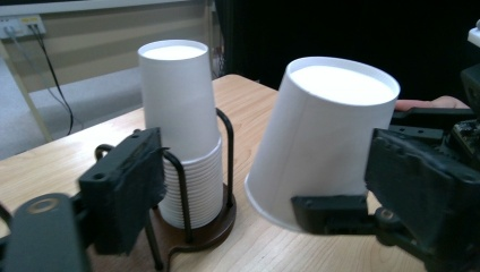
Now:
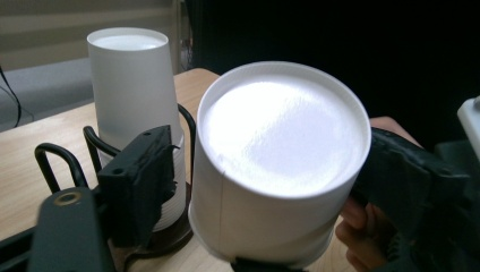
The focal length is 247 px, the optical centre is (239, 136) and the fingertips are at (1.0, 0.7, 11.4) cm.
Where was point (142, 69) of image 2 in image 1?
[185, 76]
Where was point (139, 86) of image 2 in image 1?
[183, 92]
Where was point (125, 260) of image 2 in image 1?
[169, 252]
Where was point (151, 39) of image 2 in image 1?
[192, 48]
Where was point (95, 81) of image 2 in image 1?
[145, 88]
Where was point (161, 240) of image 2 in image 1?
[201, 236]
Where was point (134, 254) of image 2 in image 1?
[176, 248]
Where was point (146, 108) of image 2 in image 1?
[188, 112]
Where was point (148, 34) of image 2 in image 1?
[190, 44]
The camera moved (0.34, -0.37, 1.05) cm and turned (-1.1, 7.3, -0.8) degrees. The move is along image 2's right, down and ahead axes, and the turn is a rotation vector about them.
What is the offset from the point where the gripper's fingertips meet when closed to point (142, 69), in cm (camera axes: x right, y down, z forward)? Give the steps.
Same point in image 1: (185, 76)
Lens distortion: small
Corrected for the turn = (185, 76) rotated by (1.1, -7.3, 0.8) degrees = (151, 68)
Parallax in x = 151 - 142 = 9 px, too small to triangulate
Depth by eye ≈ 16.7 cm
Right of the camera = (x - centre x) * depth / focal length = (142 - 239) * 16.7 / 247 = -6.6 cm
Down from the camera = (y - centre y) * depth / focal length = (69 - 136) * 16.7 / 247 = -4.5 cm
From the fingertips = (right, down, depth) - fingertips = (-6.6, -4.5, 16.7) - (1.0, 0.7, 11.4) = (-7.6, -5.2, 5.3) cm
Is that point where the fingertips would close? no
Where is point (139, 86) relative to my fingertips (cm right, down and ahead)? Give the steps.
Same point in image 1: (183, 92)
Lens distortion: small
Corrected for the turn = (183, 92) rotated by (1.1, -7.3, 0.8) degrees = (149, 84)
Parallax in x = 149 - 139 = 10 px
Pixels from centre = 149 - 239 = -90 px
Depth = (focal length * move right - pixels from centre * move ahead) / parallax = (247 * 0.34 - (-90) * 1.05) / 10 = (83.98 - (-94.5)) / 10 = 178.48 / 10 = 17.8 cm
Right of the camera = (x - centre x) * depth / focal length = (139 - 239) * 17.8 / 247 = -7.2 cm
Down from the camera = (y - centre y) * depth / focal length = (86 - 136) * 17.8 / 247 = -3.6 cm
From the fingertips = (right, down, depth) - fingertips = (-7.2, -3.6, 17.8) - (1.0, 0.7, 11.4) = (-8.2, -4.3, 6.4) cm
Is that point where the fingertips would close? no
